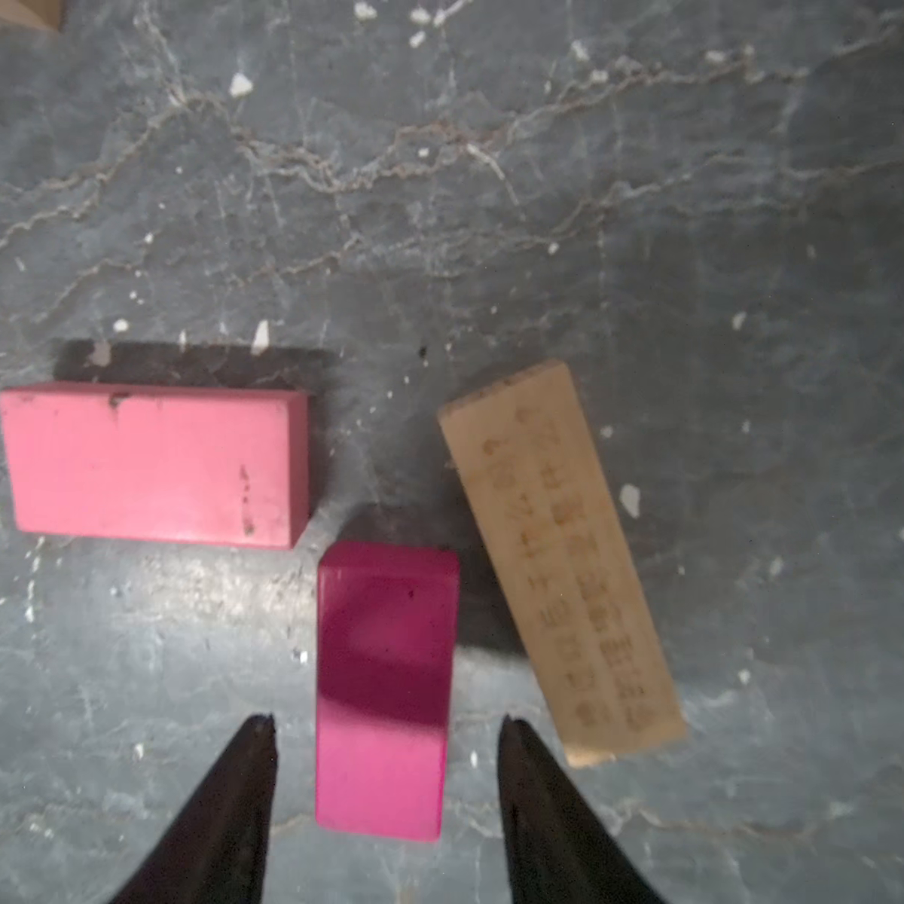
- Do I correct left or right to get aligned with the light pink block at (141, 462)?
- Pretty sure it's left.
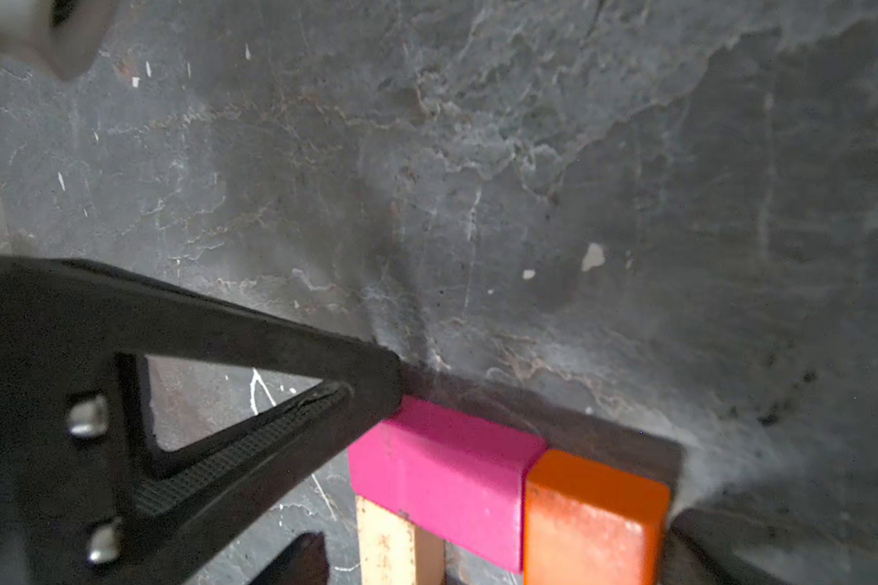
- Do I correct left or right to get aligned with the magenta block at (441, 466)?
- Pretty sure it's left.
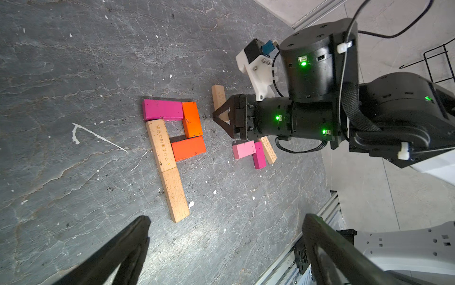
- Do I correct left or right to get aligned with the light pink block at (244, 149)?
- Pretty sure it's right.
